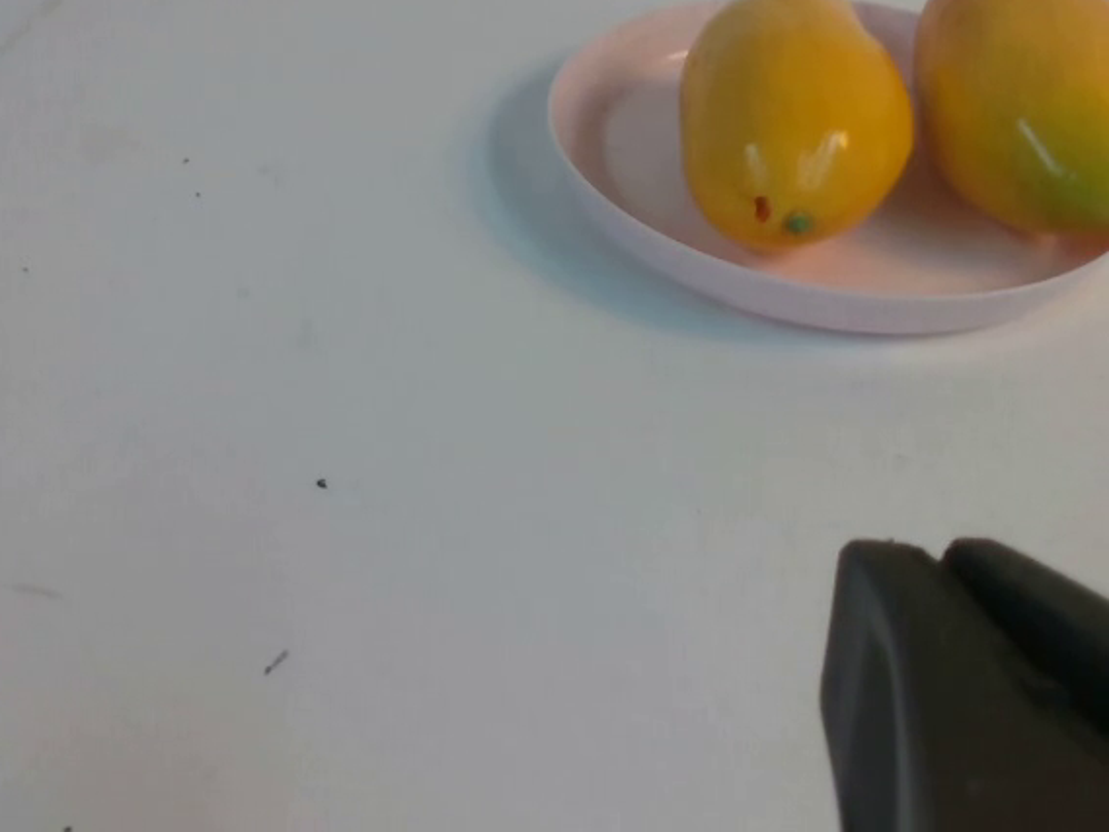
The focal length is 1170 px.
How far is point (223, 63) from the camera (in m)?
0.440
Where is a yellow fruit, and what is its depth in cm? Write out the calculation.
Position in the image: (794, 102)
Endpoints: (683, 149), (901, 77)
Span in pixels = √((901 − 683)² + (149 − 77)²) = 230 px
Real span ≈ 6.4 cm
Distance = focal length × real span / span in pixels = 1170 × 6.4 / 230 = 32.6 cm
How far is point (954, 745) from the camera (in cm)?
7.6
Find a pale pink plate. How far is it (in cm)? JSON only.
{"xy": [928, 265], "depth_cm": 34.9}
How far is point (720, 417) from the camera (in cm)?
30.2
